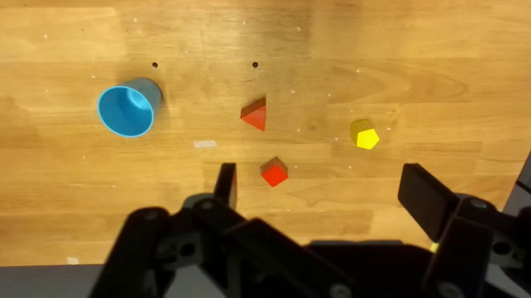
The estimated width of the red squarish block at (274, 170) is 47 mm.
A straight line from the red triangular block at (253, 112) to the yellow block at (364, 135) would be 200 mm long.
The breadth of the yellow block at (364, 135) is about 40 mm.
